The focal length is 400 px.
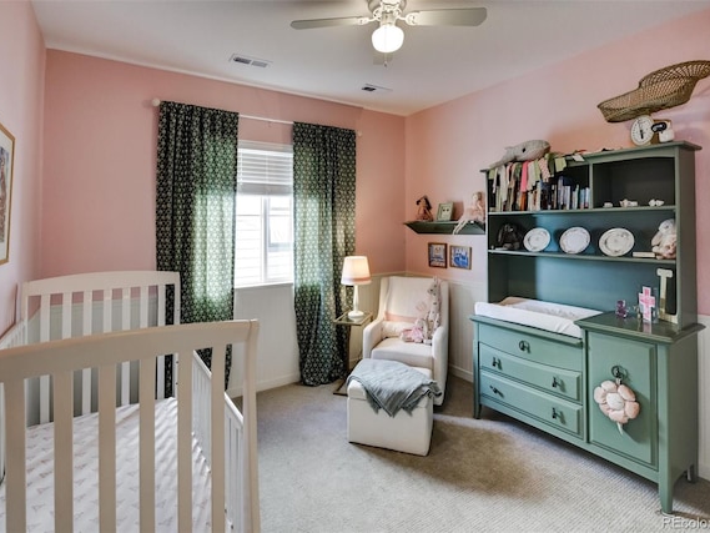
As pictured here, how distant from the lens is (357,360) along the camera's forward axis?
13.0ft

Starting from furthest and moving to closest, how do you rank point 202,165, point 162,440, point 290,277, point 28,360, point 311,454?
point 290,277 → point 202,165 → point 311,454 → point 162,440 → point 28,360

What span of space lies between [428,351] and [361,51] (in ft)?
7.22

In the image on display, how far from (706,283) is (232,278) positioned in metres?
3.03

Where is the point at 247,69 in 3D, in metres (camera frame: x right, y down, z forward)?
(-0.79, -1.45, 2.96)

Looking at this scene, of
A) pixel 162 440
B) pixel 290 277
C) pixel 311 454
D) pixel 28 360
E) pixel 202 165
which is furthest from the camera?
pixel 290 277

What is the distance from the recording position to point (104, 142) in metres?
2.72

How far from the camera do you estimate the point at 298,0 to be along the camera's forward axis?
81.7 inches

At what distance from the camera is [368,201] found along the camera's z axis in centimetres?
399

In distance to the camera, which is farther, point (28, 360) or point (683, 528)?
point (683, 528)

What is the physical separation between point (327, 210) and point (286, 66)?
1.21 meters

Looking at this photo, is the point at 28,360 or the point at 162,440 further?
the point at 162,440

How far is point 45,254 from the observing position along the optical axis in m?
2.56

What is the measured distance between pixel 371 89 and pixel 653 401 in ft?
9.47

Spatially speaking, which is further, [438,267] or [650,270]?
[438,267]

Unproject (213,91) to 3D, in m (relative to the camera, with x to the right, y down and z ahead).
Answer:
(-1.10, -1.37, 3.13)

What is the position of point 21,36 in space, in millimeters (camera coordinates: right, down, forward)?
(-1592, -1097, 1886)

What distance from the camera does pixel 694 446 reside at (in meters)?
2.27

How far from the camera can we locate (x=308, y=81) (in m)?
3.23

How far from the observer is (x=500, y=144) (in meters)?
3.36

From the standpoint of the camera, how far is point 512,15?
7.42 ft

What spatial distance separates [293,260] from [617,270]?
238cm

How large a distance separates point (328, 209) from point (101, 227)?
69.9 inches
